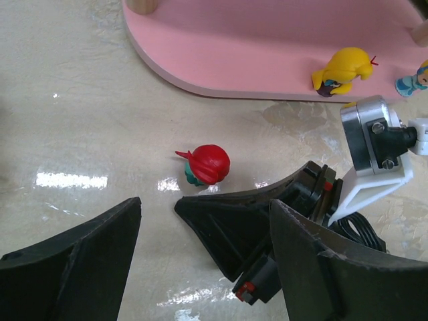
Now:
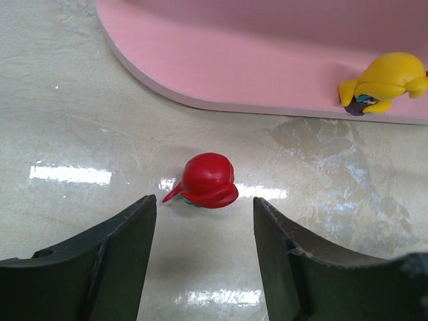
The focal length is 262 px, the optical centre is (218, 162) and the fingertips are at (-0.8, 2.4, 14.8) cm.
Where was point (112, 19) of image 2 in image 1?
[139, 31]
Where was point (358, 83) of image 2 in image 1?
[324, 71]
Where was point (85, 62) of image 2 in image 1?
[117, 65]
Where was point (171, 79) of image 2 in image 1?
[186, 74]
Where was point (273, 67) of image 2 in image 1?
[261, 63]
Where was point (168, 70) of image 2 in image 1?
[183, 67]
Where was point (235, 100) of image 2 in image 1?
[234, 88]
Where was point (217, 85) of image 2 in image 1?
[220, 78]
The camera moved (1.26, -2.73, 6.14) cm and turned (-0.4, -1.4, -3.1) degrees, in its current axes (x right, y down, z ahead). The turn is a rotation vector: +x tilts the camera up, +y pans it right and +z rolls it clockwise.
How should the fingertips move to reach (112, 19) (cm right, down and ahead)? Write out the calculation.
Same point in image 1: (139, 31)
Lens distortion: small
With the camera's turn undone = (139, 31) rotated by (0.4, 1.4, 3.1) degrees = (153, 26)
Parallax in x = 153 - 112 = 41 px
Pixels from centre = 153 - 218 = -65 px
Depth = (focal length × move right - pixels from centre × move ahead) / parallax = (262 × 1.26 - (-65) × 6.14) / 41 = (330.12 - (-399.1)) / 41 = 729.22 / 41 = 17.8 cm
Right of the camera ≈ -7.3 cm
Down from the camera ≈ -9.9 cm
From the fingertips = (right, down, depth) - fingertips = (-7.3, -9.9, 17.8) - (-0.8, 2.4, 14.8) = (-6.5, -12.3, 3.0) cm
Between the fingers? no
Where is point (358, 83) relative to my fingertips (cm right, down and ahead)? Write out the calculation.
Same point in image 1: (324, 71)
Lens distortion: small
With the camera's turn undone = (324, 71) rotated by (0.4, 1.4, 3.1) degrees = (337, 74)
Parallax in x = 337 - 358 = -21 px
Pixels from centre = 337 - 218 = 119 px
Depth = (focal length × move right - pixels from centre × move ahead) / parallax = (262 × 1.26 - 119 × 6.14) / (-21) = (330.12 - 730.66) / (-21) = -400.54 / (-21) = 19.1 cm
Right of the camera ≈ 10.4 cm
Down from the camera ≈ -5.9 cm
From the fingertips = (right, down, depth) - fingertips = (10.4, -5.9, 19.1) - (-0.8, 2.4, 14.8) = (11.2, -8.3, 4.3) cm
Between the fingers? no
